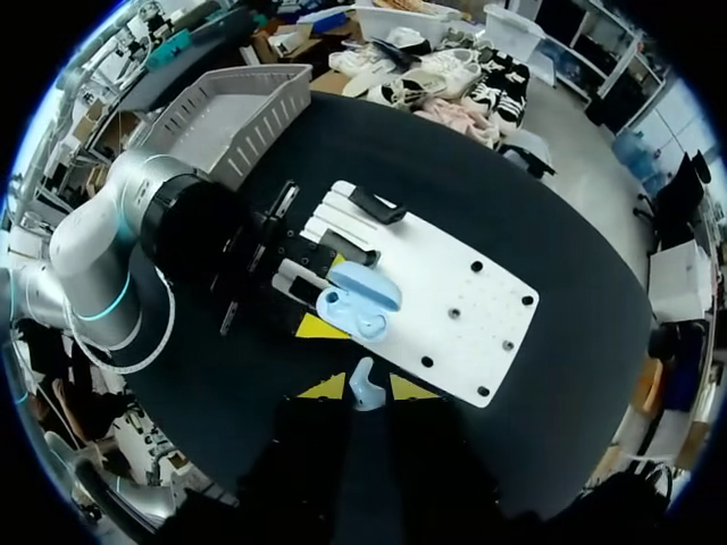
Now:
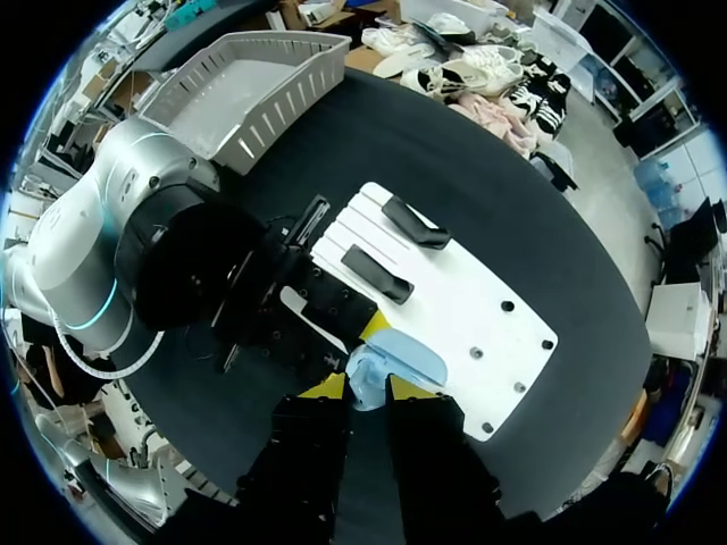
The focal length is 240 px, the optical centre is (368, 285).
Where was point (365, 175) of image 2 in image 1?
[336, 176]
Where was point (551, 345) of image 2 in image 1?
[532, 300]
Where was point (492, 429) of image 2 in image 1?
[488, 392]
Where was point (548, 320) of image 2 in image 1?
[523, 277]
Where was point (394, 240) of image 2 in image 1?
[363, 223]
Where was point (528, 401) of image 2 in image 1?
[521, 360]
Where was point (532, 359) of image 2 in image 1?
[514, 316]
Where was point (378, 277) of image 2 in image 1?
[350, 251]
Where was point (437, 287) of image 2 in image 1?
[405, 256]
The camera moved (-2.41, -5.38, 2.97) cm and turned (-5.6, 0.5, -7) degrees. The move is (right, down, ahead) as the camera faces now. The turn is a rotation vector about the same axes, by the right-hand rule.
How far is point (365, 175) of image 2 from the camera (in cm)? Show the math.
Match in image 1: (336, 176)
Lens distortion: too large to triangulate
Depth by eye ≈ 25.1 cm
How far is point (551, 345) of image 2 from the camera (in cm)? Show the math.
Match in image 1: (532, 300)
Lens distortion: too large to triangulate
Depth by eye ≈ 21.7 cm
